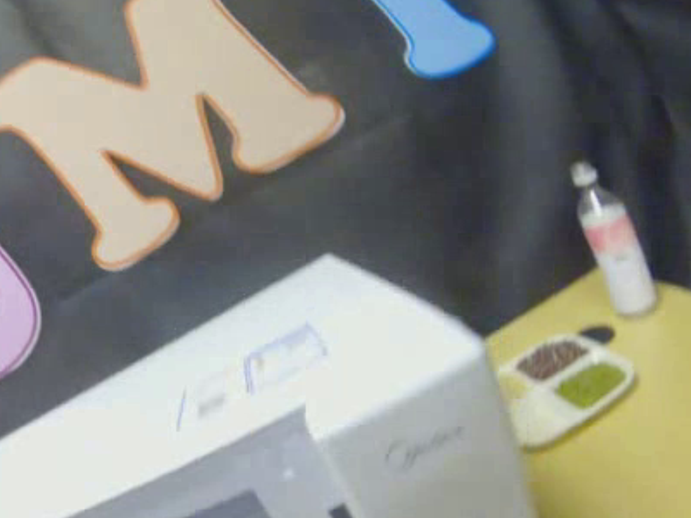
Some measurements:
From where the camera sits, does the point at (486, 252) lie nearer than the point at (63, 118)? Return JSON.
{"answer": false}
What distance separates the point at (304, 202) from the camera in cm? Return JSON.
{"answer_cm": 65.0}
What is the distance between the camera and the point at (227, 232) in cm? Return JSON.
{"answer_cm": 63.4}
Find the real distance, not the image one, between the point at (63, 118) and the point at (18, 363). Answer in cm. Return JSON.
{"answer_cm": 36.3}
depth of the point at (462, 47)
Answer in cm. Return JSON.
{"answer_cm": 68.3}
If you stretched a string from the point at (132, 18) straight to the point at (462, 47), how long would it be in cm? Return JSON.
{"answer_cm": 40.4}
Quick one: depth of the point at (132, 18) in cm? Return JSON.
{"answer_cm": 58.5}
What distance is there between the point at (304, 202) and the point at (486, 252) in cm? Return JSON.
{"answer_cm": 24.4}
